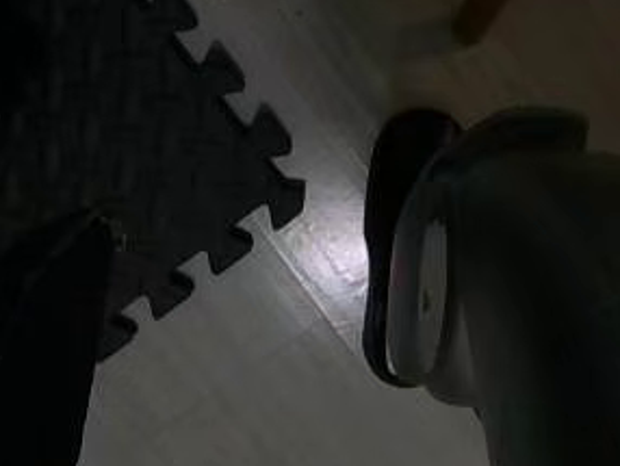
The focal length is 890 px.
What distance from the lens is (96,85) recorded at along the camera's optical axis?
0.636 meters

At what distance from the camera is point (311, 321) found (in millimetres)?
672

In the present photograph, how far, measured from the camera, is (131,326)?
26.56 inches

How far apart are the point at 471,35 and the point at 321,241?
0.186m

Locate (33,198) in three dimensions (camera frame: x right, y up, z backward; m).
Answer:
(-0.201, 0.026, -0.648)

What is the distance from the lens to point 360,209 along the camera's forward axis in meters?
0.655

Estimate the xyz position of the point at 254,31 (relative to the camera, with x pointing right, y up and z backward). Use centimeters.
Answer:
(-4.0, 14.6, -63.0)

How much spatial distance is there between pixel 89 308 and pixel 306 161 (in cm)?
54.8

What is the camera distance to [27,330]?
8.4cm

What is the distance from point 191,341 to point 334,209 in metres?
0.147

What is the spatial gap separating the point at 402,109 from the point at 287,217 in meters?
0.115

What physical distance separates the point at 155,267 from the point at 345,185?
0.153 meters

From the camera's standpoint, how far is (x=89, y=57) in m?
0.633

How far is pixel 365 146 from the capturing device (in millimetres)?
638

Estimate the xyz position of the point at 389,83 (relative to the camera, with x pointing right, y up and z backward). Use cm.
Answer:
(5.7, 10.9, -63.4)

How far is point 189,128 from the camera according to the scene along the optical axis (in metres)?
0.640

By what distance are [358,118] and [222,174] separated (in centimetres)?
10.7

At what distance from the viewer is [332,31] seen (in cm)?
63.0
